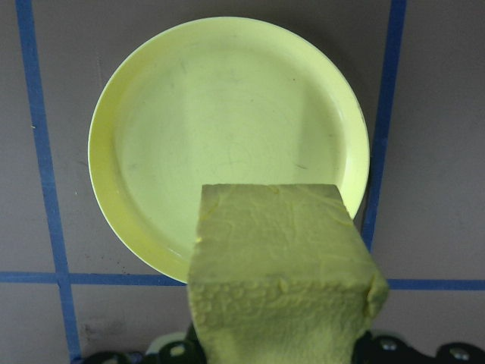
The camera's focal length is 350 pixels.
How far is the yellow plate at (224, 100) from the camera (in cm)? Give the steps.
Real size: about 17.9 cm
Opposite edges: (93, 187), (350, 88)
Size in pixels = sqrt((350 - 93)^2 + (187 - 88)^2) = 275 px
Depth = focal length * real size / size in pixels = 350 * 17.9 / 275 = 22.8 cm
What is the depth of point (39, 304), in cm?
28.5
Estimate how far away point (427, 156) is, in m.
0.251
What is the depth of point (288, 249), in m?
0.112
